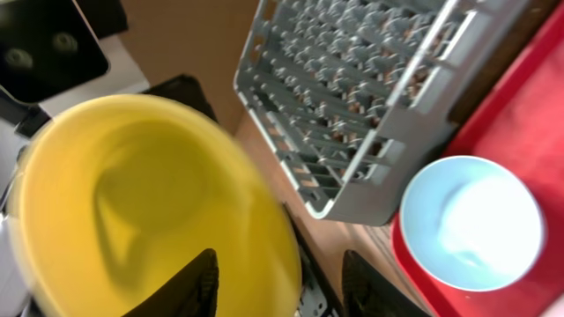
The side offset from the fingertips to the red tray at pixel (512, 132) works out to 22.2 cm right.
Along where the gripper points, the separation between its tips and the red tray is 18.6 cm.
